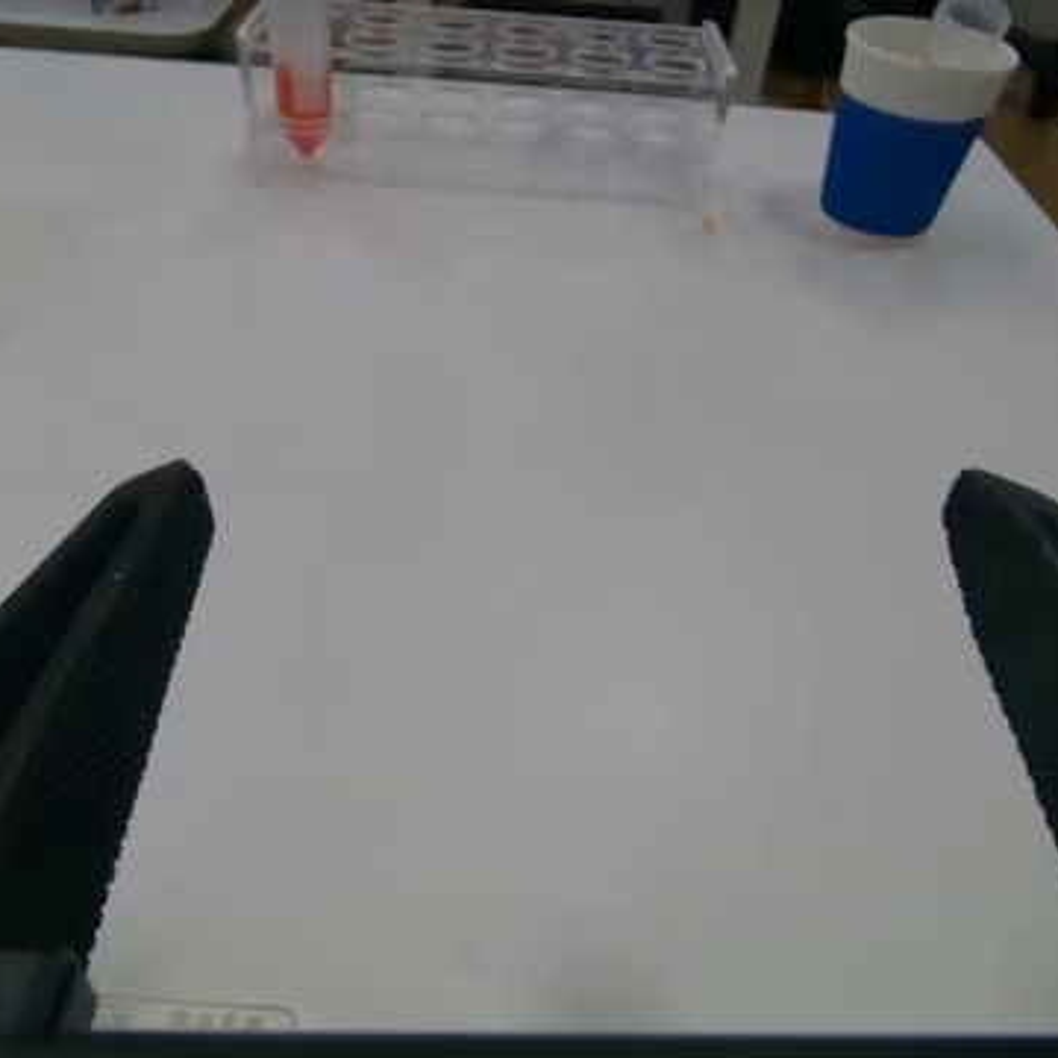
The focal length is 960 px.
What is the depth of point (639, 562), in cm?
31.7
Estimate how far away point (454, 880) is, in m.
0.234
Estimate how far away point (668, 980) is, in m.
0.221
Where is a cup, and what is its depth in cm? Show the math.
Pixel: (915, 104)
Edge pixels: (879, 234), (929, 58)
Span in pixels = √((929 − 879)² + (234 − 58)²) = 183 px
Physical span ≈ 8.4 cm
Depth = focal length × physical span / span in pixels = 960 × 8.4 / 183 = 44.1 cm
